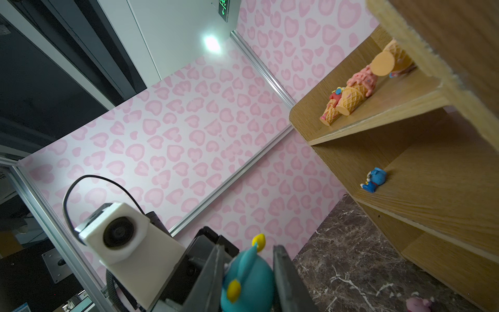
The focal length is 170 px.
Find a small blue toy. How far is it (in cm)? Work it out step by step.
Position in the image: (376, 177)
Endpoints: (367, 190), (381, 169)
Size in pixels = √((381 - 367)² + (190 - 169)²) = 25 px
Actual size ≈ 4.6 cm
Distance from the camera = focal length × actual size / size in pixels = 170 × 4.6 / 25 = 31.3 cm
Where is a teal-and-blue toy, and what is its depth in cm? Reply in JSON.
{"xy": [248, 278], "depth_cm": 8.0}
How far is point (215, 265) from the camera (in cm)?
7.8
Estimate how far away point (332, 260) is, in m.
0.543
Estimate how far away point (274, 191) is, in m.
0.798
